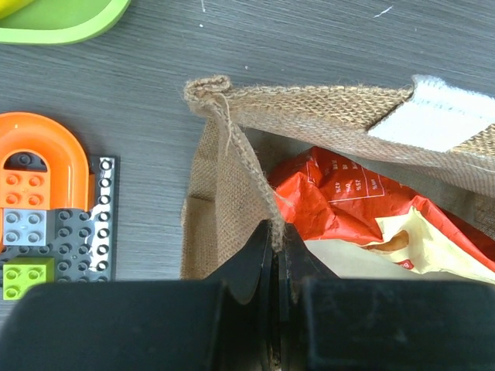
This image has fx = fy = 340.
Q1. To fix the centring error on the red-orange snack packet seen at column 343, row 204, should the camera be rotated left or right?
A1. right

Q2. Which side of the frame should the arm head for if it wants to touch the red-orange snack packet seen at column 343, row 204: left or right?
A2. right

